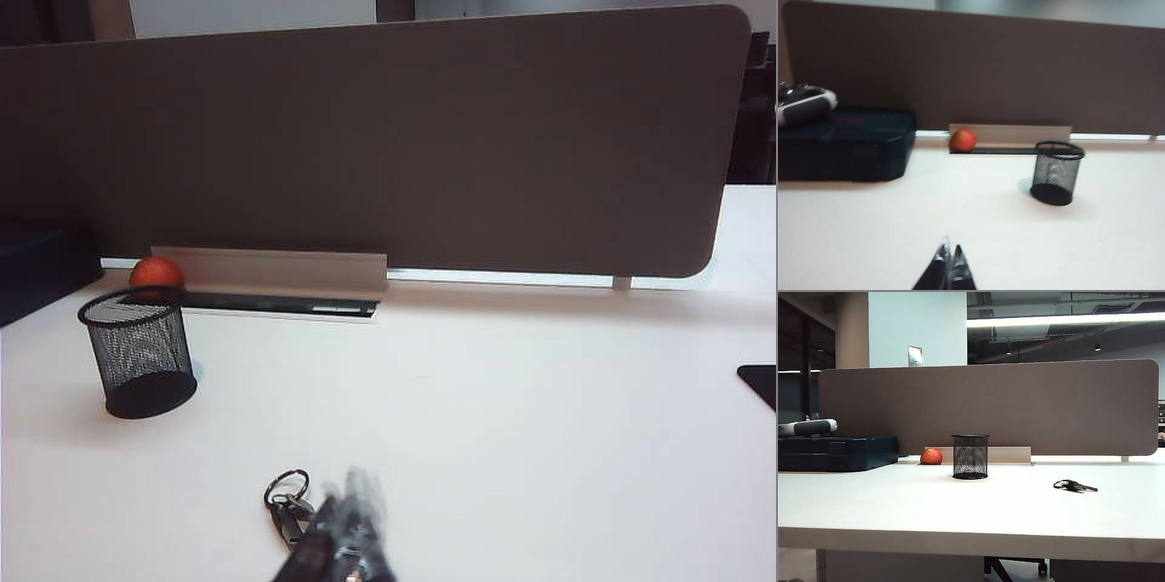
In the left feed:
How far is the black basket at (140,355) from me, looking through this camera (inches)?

19.6

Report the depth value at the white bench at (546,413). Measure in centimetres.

49.5

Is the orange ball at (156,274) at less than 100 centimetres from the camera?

yes

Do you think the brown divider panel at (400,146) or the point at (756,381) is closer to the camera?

point at (756,381)

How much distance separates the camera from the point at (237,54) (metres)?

0.724

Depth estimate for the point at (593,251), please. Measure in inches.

29.0

